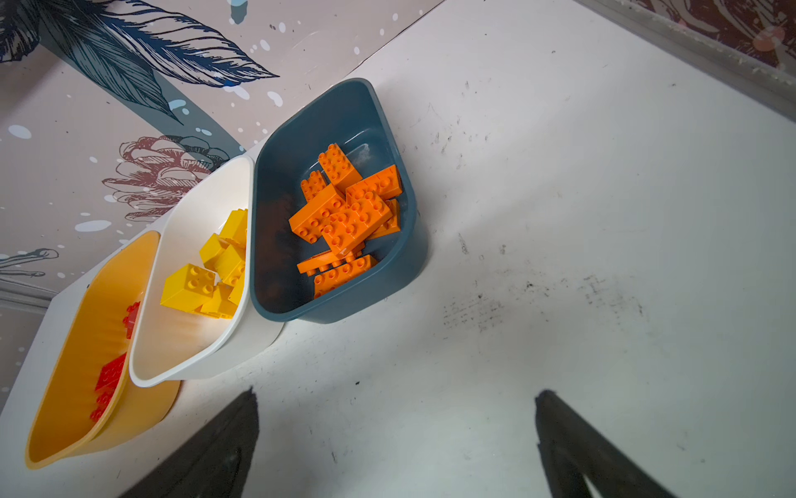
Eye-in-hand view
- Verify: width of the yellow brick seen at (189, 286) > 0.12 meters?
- No.
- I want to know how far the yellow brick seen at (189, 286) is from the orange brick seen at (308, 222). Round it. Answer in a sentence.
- distance from the yellow brick seen at (189, 286) to the orange brick seen at (308, 222) is roughly 0.14 meters
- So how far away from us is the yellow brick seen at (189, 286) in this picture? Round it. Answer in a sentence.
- The camera sees the yellow brick seen at (189, 286) at a depth of 0.30 meters.
